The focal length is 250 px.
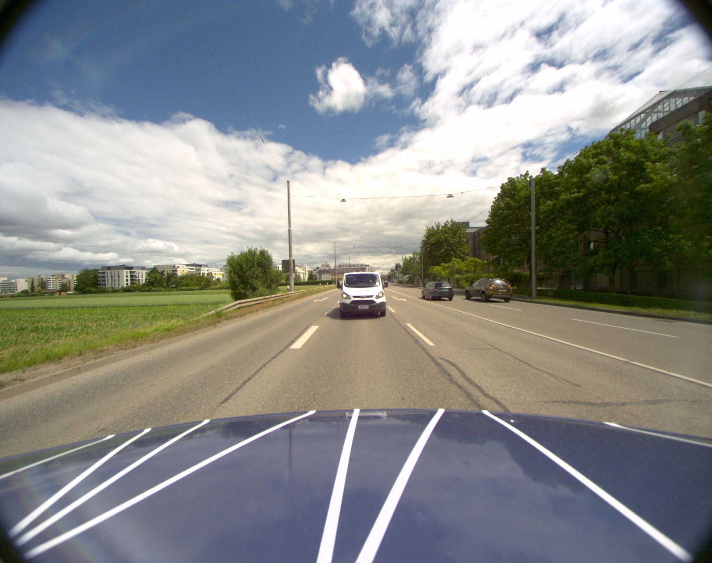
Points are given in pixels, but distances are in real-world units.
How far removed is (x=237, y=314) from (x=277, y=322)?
240cm

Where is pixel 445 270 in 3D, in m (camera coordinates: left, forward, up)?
(-17.26, 49.19, 2.62)

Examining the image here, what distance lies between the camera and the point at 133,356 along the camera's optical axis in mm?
5455

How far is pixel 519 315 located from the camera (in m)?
11.4

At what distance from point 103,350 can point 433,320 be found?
32.5 feet

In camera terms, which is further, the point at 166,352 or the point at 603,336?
the point at 603,336

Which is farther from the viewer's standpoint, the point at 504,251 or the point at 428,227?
the point at 428,227

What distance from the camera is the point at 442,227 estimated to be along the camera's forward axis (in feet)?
179

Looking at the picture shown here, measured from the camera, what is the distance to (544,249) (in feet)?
64.1

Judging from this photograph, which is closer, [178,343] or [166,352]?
[166,352]

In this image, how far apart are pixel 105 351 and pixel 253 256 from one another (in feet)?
30.7

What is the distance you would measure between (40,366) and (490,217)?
114ft

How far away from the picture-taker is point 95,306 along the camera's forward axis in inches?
1351

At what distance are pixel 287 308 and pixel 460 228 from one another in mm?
49042

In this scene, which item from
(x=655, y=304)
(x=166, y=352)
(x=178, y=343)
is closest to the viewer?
(x=166, y=352)

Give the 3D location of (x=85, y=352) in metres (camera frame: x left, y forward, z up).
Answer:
(5.73, 5.26, -1.44)

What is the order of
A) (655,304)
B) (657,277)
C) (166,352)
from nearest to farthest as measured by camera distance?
(166,352)
(655,304)
(657,277)

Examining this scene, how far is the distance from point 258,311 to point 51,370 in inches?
310

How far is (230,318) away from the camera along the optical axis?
10144mm

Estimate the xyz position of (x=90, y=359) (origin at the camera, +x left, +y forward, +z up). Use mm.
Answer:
(5252, 4925, -1490)

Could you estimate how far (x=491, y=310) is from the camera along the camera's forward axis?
43.4 feet

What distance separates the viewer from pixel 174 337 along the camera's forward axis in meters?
6.94

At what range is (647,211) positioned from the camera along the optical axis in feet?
48.9
